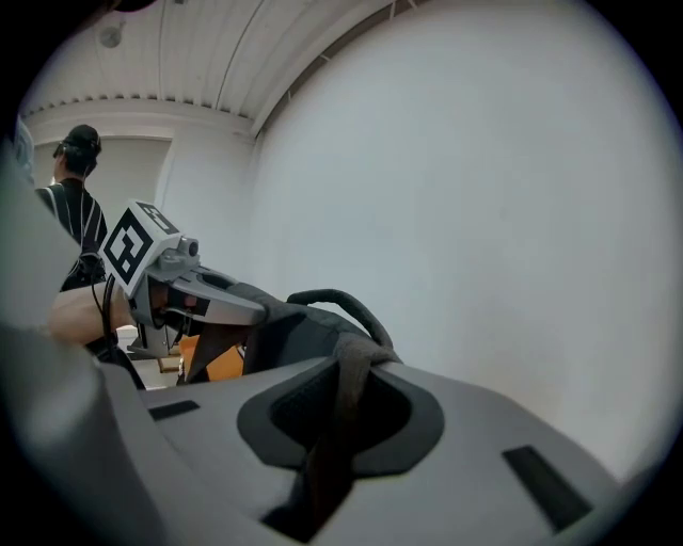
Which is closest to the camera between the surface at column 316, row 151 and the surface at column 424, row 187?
Pretty sure it's the surface at column 424, row 187.
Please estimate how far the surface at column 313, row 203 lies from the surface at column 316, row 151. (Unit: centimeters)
Just about 30.8 centimeters.
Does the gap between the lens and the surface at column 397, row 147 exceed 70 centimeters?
Nope.
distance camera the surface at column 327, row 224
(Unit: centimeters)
I'd say 63.6 centimeters.
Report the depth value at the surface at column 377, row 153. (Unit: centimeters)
Roughly 45.8 centimeters.
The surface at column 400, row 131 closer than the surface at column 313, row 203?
Yep.
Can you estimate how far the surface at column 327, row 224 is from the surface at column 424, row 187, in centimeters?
I get 39.0 centimeters.
